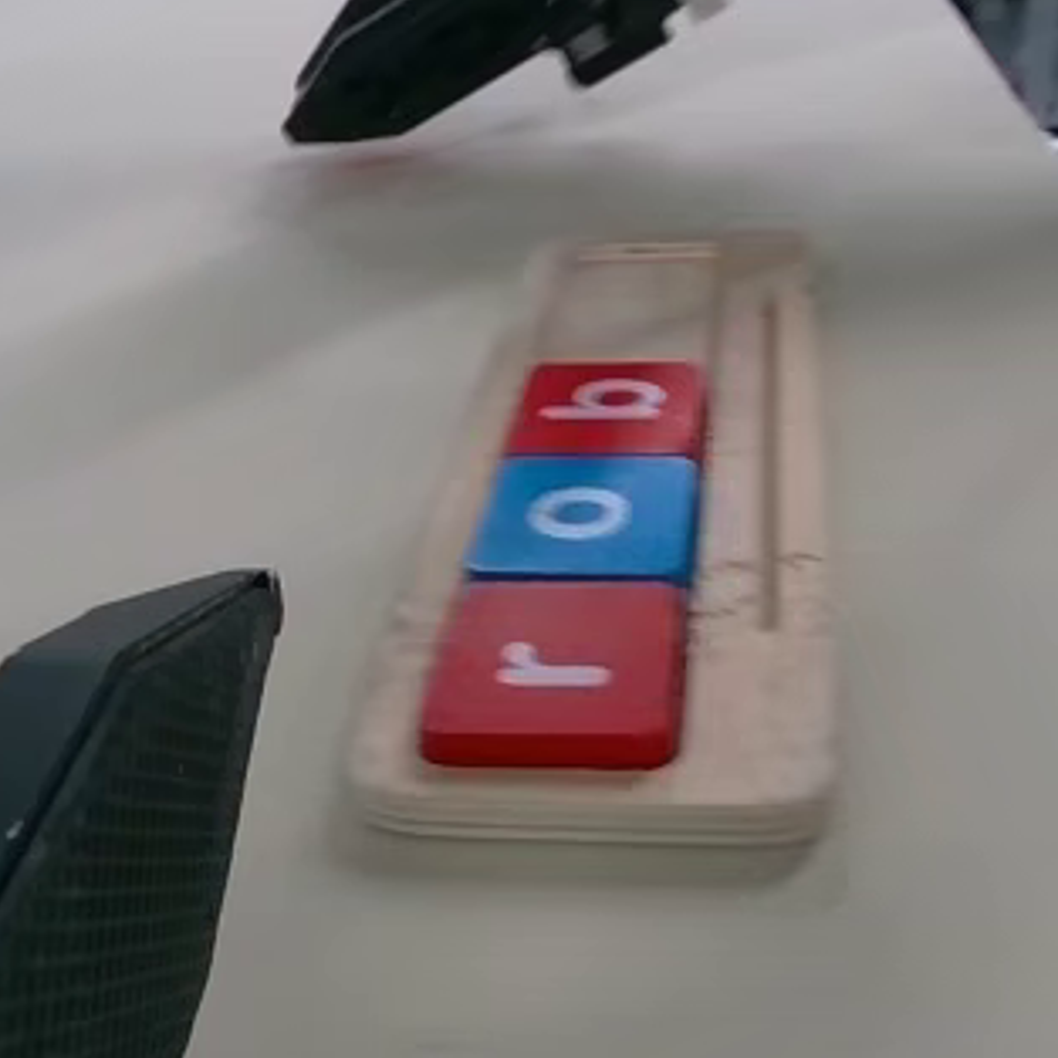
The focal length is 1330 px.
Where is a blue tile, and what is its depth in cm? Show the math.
Position in the image: (569, 515)
Edge pixels: (485, 517), (695, 520)
Span in the image = sqrt((695 - 485)**2 + (520 - 517)**2) = 210 px
True span ~ 3.1 cm
Depth = focal length * true span / span in the image = 1330 * 3.1 / 210 = 19.6 cm
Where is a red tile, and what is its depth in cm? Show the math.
Position in the image: (559, 677)
Edge pixels: (434, 676), (681, 676)
Span in the image = 681 - 434 = 247 px
True span ~ 3.2 cm
Depth = focal length * true span / span in the image = 1330 * 3.2 / 247 = 17.2 cm
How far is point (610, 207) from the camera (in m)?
0.318
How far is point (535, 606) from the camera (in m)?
0.180
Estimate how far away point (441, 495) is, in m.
0.215
